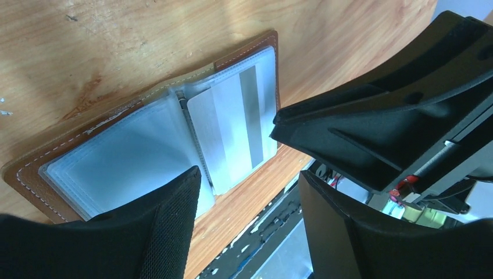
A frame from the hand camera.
**Question:** Before grasping the brown stitched cover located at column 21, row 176, does the gripper need to go left?
a: Yes b: No
**Answer:** a

**Question:** Depth of the brown stitched cover from the viewer?
a: 0.042m b: 0.101m c: 0.065m d: 0.156m
**Answer:** b

